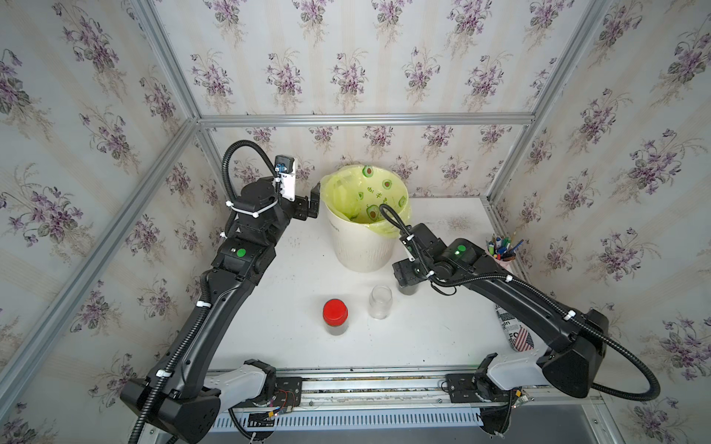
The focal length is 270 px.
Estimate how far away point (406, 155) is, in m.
1.13
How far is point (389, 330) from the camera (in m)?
0.86
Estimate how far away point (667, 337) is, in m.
0.59
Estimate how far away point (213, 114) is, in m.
0.95
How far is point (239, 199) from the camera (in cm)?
44.9
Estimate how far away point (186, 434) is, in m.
0.38
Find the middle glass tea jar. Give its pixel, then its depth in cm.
(379, 305), 89.5 cm
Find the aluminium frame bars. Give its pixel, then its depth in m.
(67, 310), 0.503 m
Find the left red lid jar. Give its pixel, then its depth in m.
(335, 312), 0.772 m
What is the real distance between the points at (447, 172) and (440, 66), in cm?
44.7
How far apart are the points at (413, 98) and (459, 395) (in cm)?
93.8
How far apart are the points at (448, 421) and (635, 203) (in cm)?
72.2
